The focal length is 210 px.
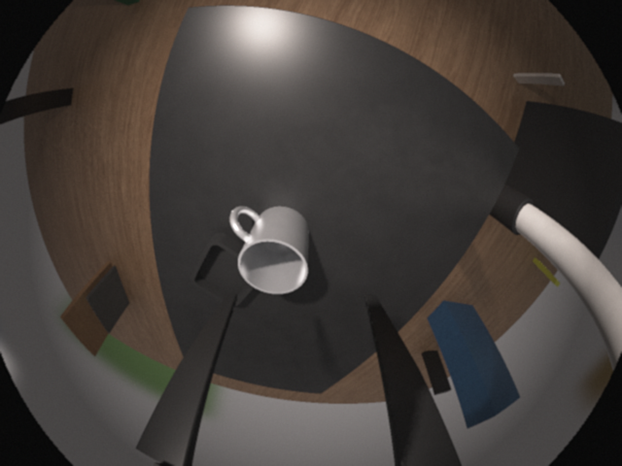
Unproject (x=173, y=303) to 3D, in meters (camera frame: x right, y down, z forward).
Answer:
(-0.353, 0.181, 0.429)

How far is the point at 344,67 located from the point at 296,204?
0.204m

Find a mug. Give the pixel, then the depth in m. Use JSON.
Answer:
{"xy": [273, 257], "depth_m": 0.324}

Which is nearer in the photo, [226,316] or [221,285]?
[226,316]

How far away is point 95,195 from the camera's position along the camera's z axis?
113.4cm

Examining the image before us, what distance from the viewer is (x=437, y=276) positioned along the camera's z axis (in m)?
0.372

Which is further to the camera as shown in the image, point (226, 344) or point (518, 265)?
point (518, 265)

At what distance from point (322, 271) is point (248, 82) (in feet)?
1.050

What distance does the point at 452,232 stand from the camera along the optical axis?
31.9 centimetres

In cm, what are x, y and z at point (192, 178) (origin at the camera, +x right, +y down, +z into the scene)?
(-18.1, -8.4, 27.5)

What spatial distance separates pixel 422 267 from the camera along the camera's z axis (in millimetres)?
359

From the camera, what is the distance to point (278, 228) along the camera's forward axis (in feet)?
0.796

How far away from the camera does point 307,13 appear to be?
2.117ft

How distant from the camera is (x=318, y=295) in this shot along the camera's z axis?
392 mm

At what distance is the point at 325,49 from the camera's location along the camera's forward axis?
0.188 m

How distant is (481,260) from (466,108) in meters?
1.880

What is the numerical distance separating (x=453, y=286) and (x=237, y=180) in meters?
2.053
